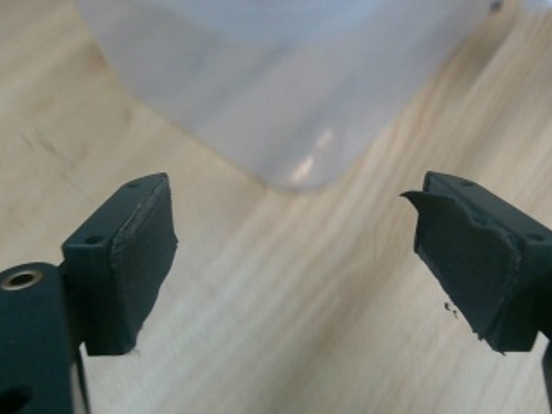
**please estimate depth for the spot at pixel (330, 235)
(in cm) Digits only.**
17.8

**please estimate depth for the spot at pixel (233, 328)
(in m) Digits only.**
0.159

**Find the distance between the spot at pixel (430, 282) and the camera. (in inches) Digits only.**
6.4

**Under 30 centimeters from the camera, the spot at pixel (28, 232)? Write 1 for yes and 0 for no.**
1

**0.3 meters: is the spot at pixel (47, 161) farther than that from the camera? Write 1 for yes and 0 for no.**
0

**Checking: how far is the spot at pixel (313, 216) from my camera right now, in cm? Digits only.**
18.4

